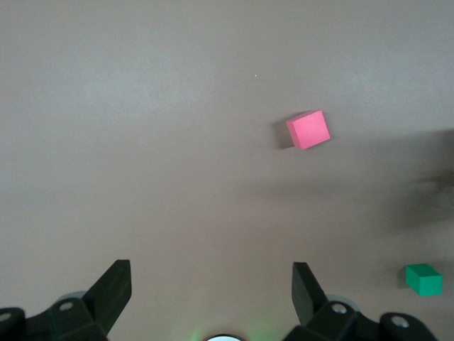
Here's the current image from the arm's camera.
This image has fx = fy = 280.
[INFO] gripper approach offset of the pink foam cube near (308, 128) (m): 0.378
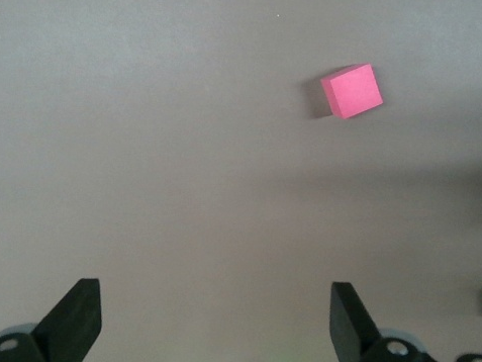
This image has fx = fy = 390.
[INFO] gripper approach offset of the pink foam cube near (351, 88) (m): 0.387
